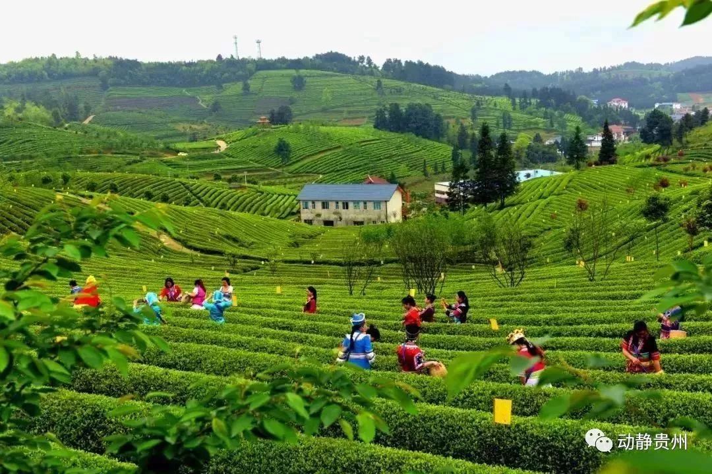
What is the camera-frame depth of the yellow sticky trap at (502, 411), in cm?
775.4
